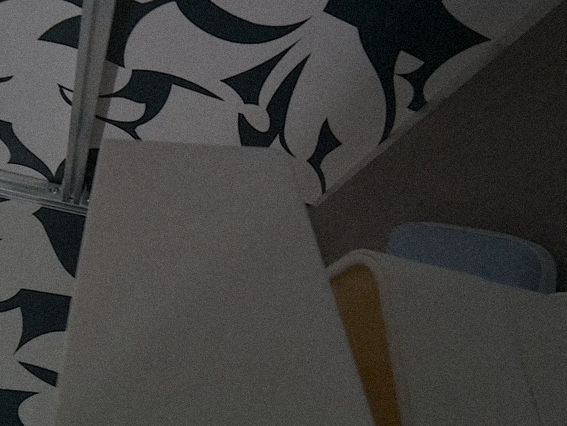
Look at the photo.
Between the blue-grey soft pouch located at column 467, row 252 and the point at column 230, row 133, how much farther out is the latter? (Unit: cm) 20.3 cm
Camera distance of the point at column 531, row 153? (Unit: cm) 42.9 cm
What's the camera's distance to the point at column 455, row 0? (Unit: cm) 46.2 cm
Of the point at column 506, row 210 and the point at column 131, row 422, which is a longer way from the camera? The point at column 506, row 210
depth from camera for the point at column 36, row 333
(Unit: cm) 62.7 cm
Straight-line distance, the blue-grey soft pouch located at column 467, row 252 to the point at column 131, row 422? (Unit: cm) 39.7 cm
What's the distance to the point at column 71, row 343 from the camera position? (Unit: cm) 7.6 cm
